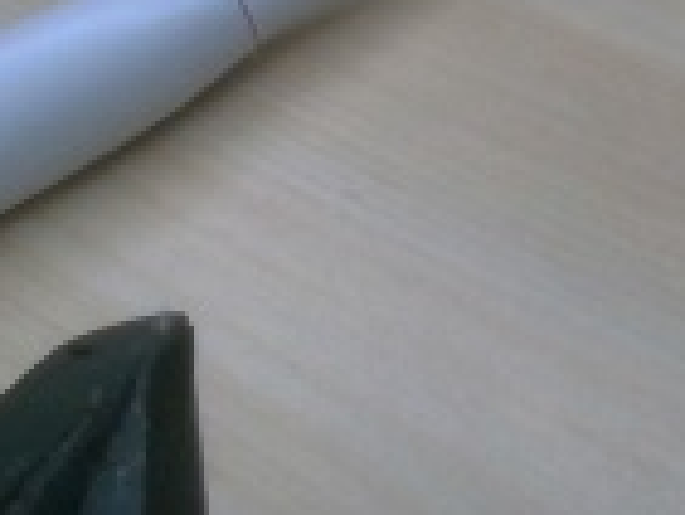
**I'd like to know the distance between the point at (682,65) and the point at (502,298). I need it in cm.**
Roughly 5.3 cm.

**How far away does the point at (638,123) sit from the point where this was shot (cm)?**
I'd say 17.0 cm.

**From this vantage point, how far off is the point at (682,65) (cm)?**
Estimated at 17.4 cm.

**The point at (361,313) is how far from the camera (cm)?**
Looks like 16.4 cm.

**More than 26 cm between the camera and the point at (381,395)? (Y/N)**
N

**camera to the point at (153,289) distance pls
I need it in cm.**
Its depth is about 17.5 cm.

